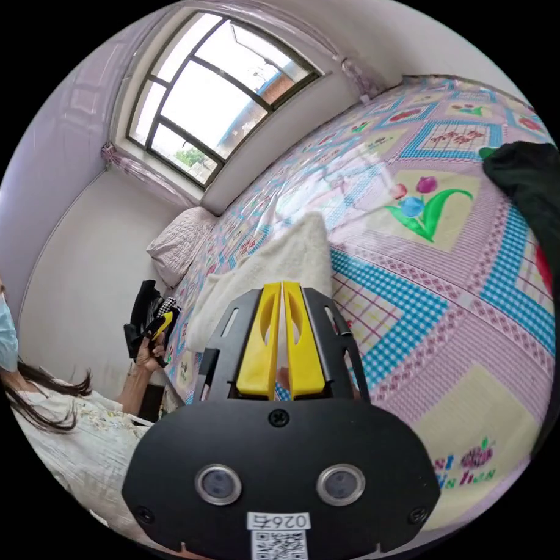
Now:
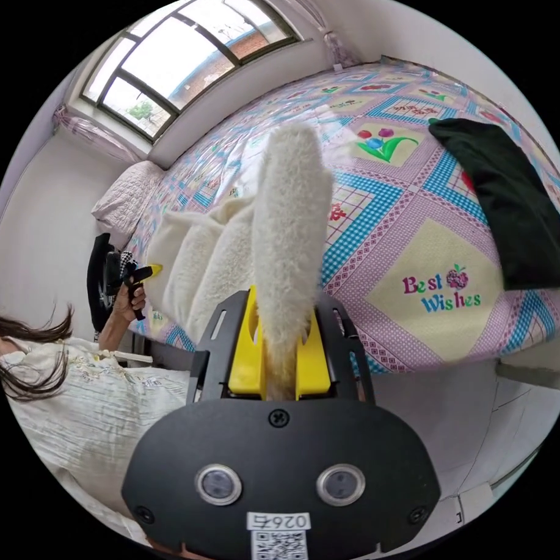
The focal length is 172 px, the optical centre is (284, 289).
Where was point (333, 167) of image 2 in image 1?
[354, 251]
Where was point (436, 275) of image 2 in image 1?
[449, 455]
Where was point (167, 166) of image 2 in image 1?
[219, 213]
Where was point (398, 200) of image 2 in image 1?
[437, 324]
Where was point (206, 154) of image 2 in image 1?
[246, 208]
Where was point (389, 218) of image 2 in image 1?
[415, 360]
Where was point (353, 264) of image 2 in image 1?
hidden
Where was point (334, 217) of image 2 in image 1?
hidden
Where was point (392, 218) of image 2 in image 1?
[419, 362]
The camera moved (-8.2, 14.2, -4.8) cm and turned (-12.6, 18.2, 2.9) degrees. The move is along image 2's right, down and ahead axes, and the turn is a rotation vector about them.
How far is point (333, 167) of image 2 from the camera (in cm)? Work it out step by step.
In image 1: (354, 251)
Lens distortion: too large to triangulate
Depth ≈ 31.0 cm
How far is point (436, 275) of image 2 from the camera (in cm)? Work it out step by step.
In image 1: (449, 455)
Lens distortion: too large to triangulate
Depth ≈ 18.0 cm
